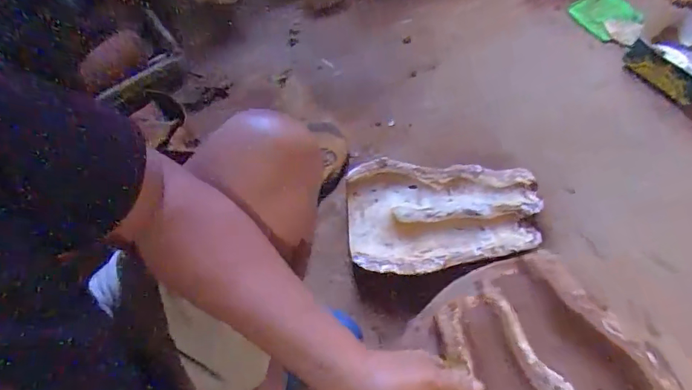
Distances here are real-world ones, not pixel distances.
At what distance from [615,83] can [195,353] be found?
103.7 cm

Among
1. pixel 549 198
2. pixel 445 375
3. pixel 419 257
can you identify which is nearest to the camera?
pixel 445 375

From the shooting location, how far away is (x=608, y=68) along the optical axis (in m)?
1.018

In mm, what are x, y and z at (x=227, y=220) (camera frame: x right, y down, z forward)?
(-111, 24, 417)

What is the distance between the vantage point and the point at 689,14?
102.0 centimetres

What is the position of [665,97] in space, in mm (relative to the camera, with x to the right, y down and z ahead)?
(689, -211, 962)

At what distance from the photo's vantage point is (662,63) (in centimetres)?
95.1

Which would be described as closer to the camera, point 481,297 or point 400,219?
point 481,297

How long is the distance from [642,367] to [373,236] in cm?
45.9

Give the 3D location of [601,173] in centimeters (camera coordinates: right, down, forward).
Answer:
(54.4, -4.5, 95.0)

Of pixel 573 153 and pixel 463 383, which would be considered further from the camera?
pixel 573 153

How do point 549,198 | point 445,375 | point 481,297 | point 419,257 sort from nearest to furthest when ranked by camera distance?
point 445,375 → point 481,297 → point 419,257 → point 549,198

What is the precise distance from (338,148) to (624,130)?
62.4 centimetres

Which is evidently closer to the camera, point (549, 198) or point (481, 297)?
point (481, 297)

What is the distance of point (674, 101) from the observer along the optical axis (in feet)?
3.130

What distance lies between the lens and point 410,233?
811mm

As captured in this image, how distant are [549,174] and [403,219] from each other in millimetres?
415

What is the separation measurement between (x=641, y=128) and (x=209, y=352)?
985mm

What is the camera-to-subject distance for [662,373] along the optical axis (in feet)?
1.424

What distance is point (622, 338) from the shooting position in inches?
17.79

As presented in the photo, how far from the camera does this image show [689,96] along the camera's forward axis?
36.82 inches

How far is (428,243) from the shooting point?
798 millimetres

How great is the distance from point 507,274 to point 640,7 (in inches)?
37.45
